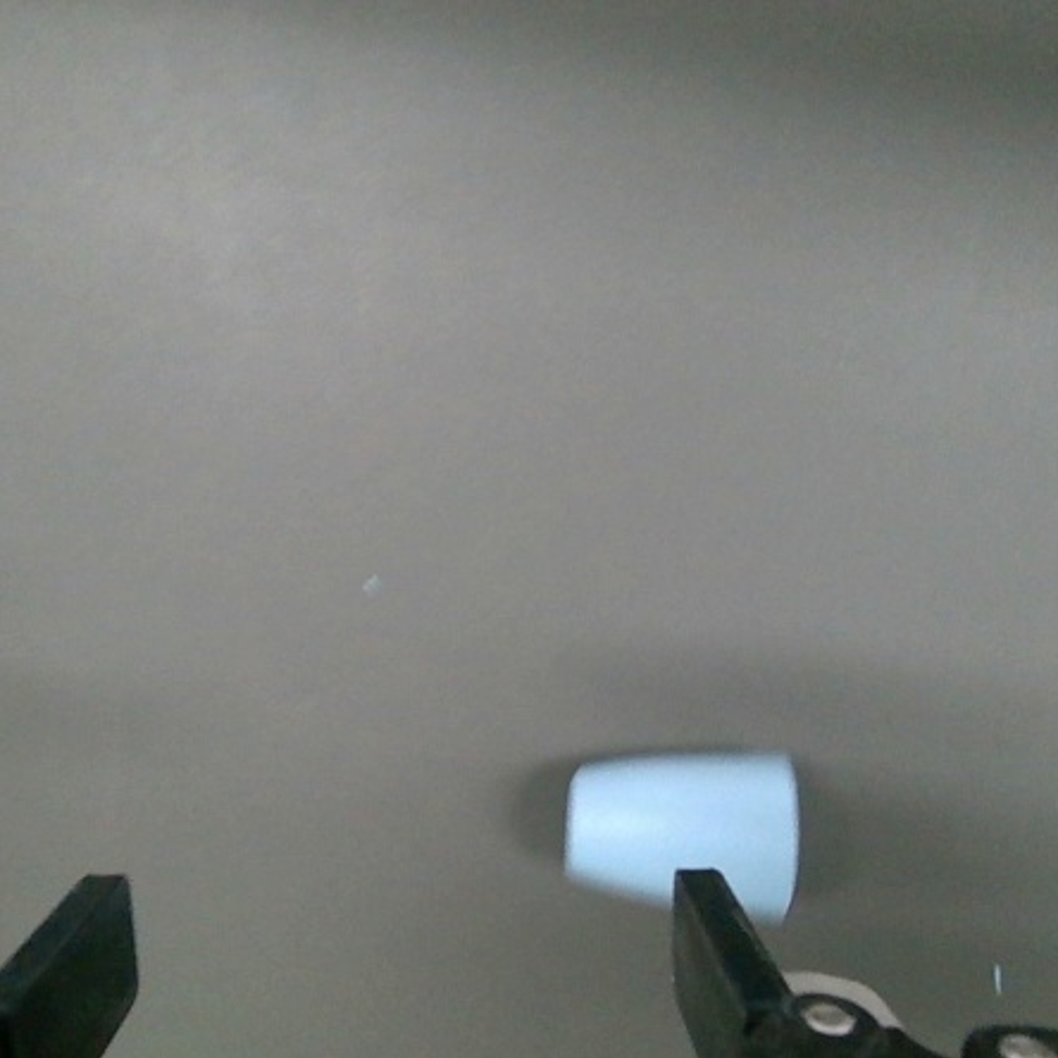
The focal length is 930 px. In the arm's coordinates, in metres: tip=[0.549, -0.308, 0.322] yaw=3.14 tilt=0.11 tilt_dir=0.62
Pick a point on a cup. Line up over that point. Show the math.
Cup: pixel (682, 835)
Going straight down, the gripper lands at: (501, 604)
Offset right in the picture ≈ 0.090 m
Offset up in the picture ≈ -0.108 m
Picture right, in the arm's axes = (cos(yaw), sin(yaw)) = (cos(3.14), sin(3.14)) = (-1.000, 0.002)
Picture up, in the arm's axes = (-sin(yaw), cos(yaw)) = (-0.002, -1.000)
Move = offset right * picture right + offset up * picture up = 0.090 * (-1.000, 0.002) + (-0.108) * (-0.002, -1.000) = (-0.090, 0.108) m
Target = tip + move = (0.549, -0.308) + (-0.090, 0.108) = (0.459, -0.200) m
Distance to move = sqrt((-0.090)^2 + 0.108^2) = 0.141 m
Lined up already (within 0.02 m)? 0.141 >= 0.02, so no
